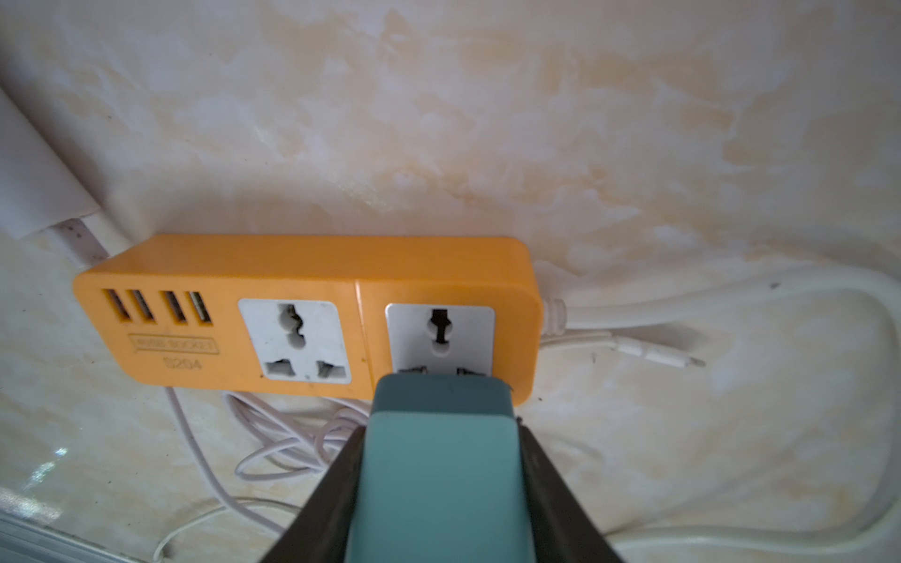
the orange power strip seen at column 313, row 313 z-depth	98 mm
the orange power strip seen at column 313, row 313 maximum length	153 mm
